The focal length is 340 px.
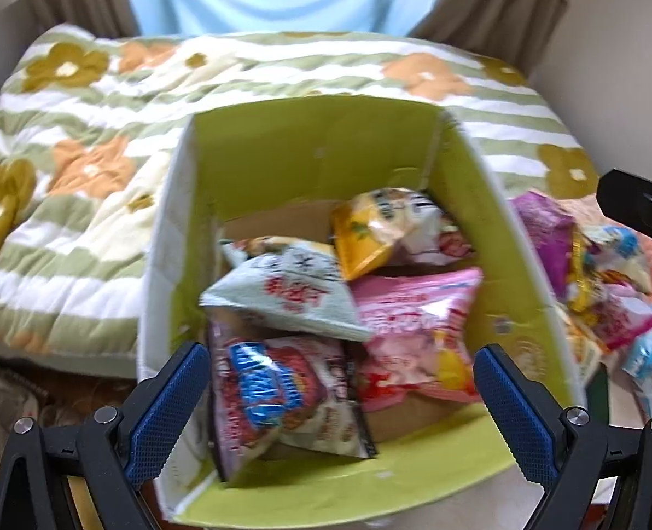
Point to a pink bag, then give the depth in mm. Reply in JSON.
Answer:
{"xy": [414, 322], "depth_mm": 229}

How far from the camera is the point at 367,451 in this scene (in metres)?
0.22

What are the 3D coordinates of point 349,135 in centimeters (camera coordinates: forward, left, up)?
(30.9, -2.2, 12.5)

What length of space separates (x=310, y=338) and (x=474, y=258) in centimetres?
15.1

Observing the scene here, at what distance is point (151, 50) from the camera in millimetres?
839

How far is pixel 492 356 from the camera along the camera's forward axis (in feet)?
0.30

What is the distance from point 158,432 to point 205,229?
229 mm

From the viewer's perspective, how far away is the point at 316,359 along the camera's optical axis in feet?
0.75

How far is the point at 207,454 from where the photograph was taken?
190 millimetres

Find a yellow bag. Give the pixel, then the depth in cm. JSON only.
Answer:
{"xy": [387, 232], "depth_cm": 26.6}

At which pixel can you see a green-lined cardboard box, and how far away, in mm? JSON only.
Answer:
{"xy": [321, 153], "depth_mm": 318}

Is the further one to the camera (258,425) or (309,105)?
(309,105)

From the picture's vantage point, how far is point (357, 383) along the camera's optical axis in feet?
0.80

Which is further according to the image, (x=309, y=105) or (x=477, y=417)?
(x=309, y=105)

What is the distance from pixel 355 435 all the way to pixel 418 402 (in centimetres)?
7.2

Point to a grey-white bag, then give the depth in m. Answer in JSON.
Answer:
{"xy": [283, 289], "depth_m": 0.222}

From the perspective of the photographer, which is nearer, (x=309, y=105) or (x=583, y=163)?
(x=309, y=105)

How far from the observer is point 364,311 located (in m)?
0.25

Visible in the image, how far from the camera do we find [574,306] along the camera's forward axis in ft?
0.89

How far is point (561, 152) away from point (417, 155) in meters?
0.76

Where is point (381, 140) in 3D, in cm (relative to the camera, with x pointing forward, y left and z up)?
(31.5, -5.4, 12.2)
